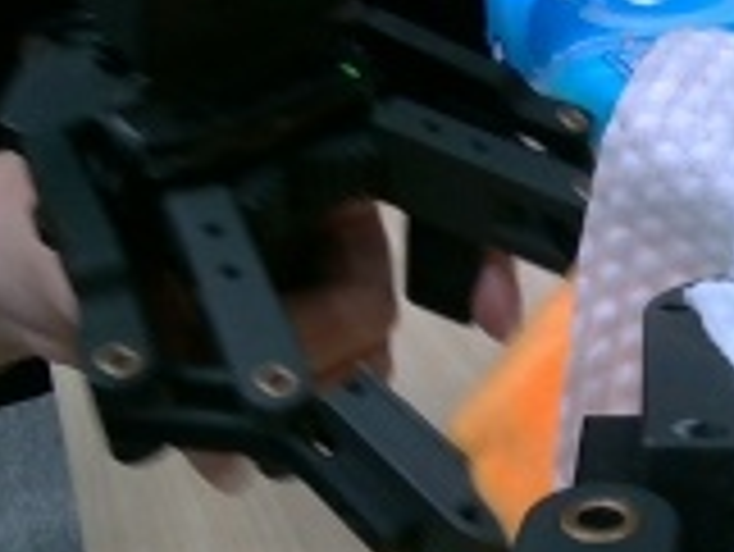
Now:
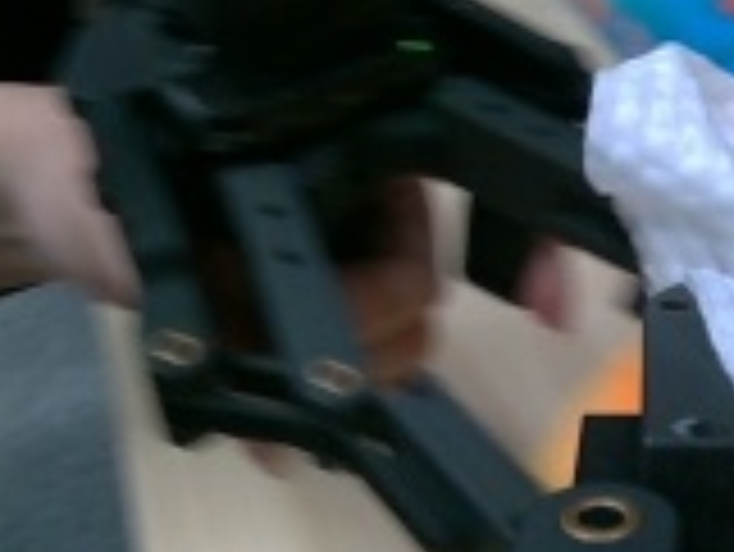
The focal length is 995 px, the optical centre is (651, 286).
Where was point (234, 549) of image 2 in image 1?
out of view
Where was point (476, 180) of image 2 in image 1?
moved
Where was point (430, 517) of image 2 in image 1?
moved
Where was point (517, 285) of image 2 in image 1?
moved
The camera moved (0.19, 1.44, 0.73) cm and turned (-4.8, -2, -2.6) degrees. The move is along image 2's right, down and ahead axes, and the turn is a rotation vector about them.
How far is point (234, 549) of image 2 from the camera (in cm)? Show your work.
Match in image 1: out of view, so can't triangulate
Estimated depth: about 26.5 cm
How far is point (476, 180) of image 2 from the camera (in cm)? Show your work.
Match in image 1: it moved, so can't triangulate
Estimated depth: about 19.2 cm
